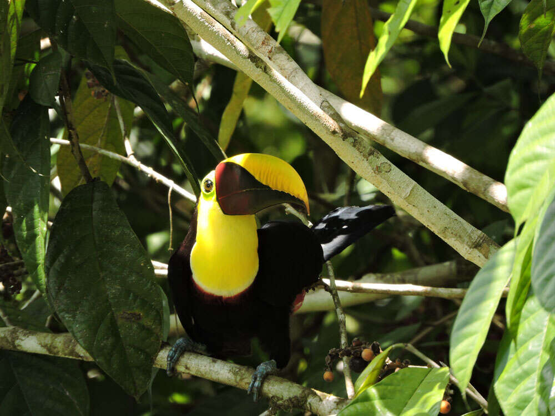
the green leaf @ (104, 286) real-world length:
26 centimetres.
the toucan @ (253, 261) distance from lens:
138 centimetres.
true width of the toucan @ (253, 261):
18 centimetres.
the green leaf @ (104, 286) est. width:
13 centimetres.
